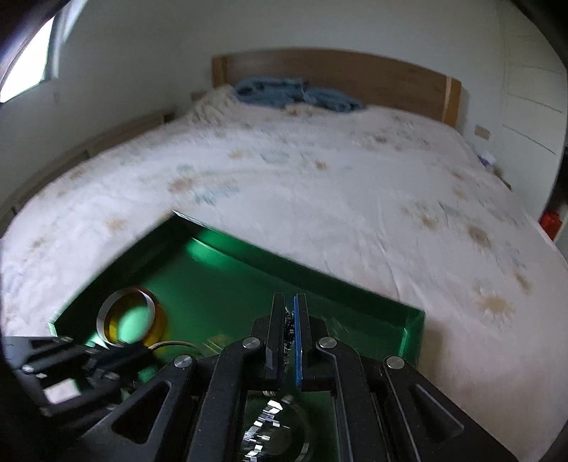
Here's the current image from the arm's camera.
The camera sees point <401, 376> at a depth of 2.2 inches.
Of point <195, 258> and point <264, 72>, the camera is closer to point <195, 258>.
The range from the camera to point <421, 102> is 41.5 inches.
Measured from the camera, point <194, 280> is 8.3 inches away.
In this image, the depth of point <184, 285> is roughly 8.1 inches.
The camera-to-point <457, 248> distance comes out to 9.9 inches.
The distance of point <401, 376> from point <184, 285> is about 8.2 inches.
